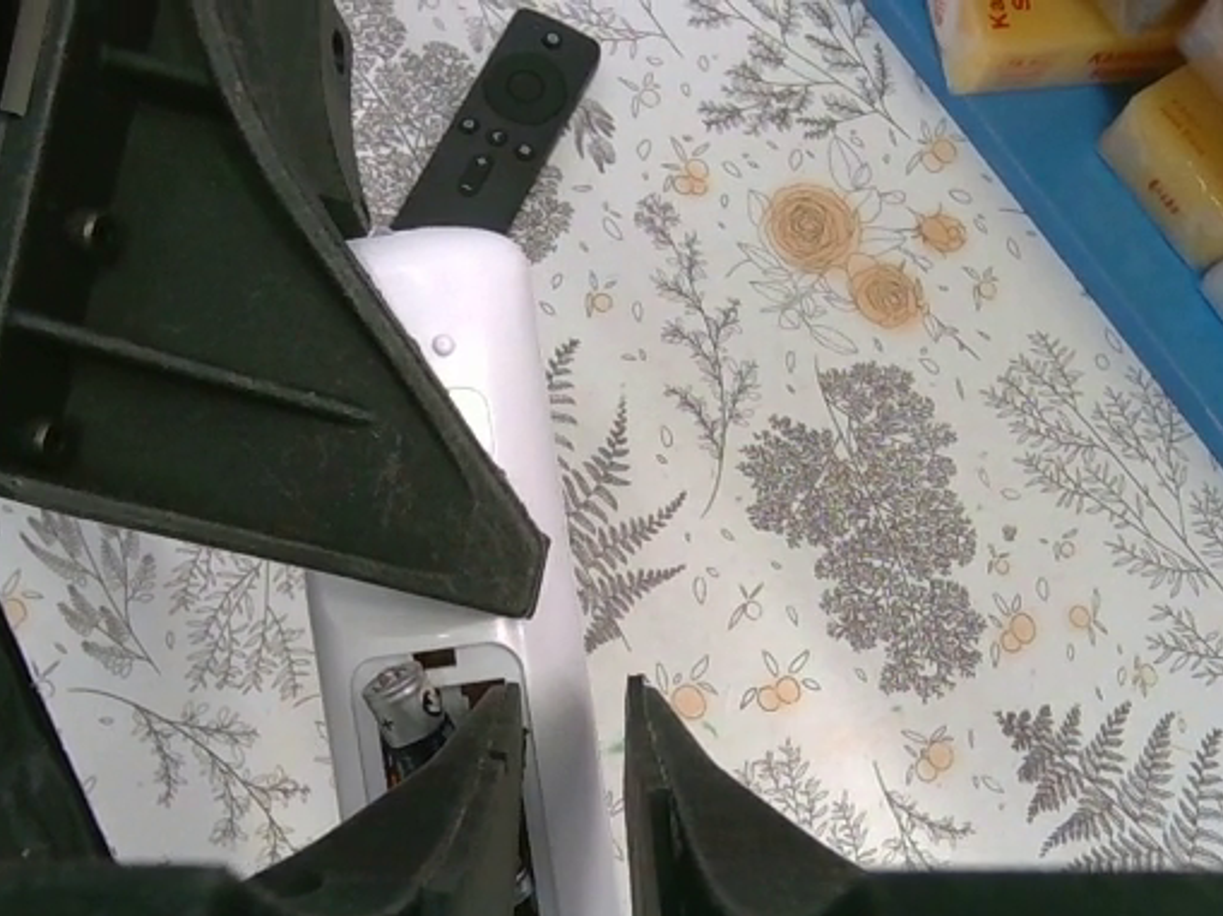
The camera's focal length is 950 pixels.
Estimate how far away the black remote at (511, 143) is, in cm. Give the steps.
Physical span: about 3.7 cm
Opposite edges: (459, 113), (542, 162)
Apparent span = sqrt((542 - 459)^2 + (162 - 113)^2) = 96 px
Distance from the camera = focal length * physical span / apparent span = 950 * 3.7 / 96 = 36.6 cm
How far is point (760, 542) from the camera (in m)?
0.352
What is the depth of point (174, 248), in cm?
13.4
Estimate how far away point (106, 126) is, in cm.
12.9
